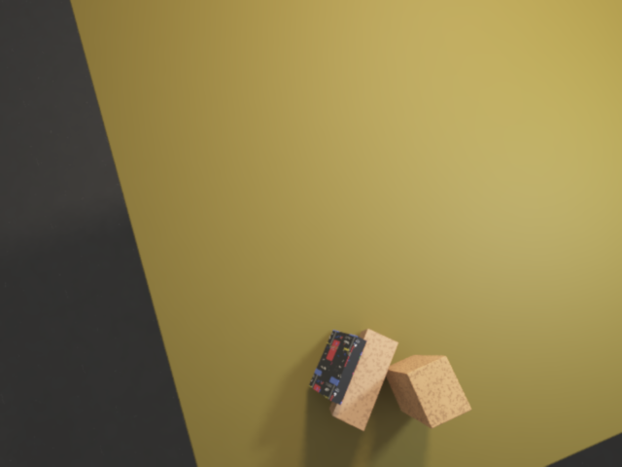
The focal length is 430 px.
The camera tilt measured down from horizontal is 74°.
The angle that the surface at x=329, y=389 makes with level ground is 69°.
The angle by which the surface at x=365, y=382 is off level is 0°.
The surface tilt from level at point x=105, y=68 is 0°.
